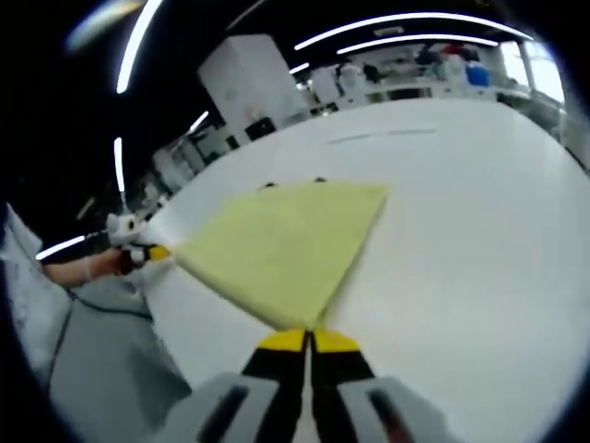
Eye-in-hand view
1. Tell me the distance from the viewpoint to the garment located at (277, 244). I need it in cm.
21.6 cm
2. Need the farther of point (372, 280) and point (369, 341) from the camera.
Point (372, 280)
3. Estimate how far from the lens point (238, 308) is. I need it in cm.
18.4 cm
4. How far into the scene is point (238, 95), counting from the camera in cm?
248.5 cm
5. Is point (159, 182) located more distant from the camera compared to point (163, 251)?
Yes
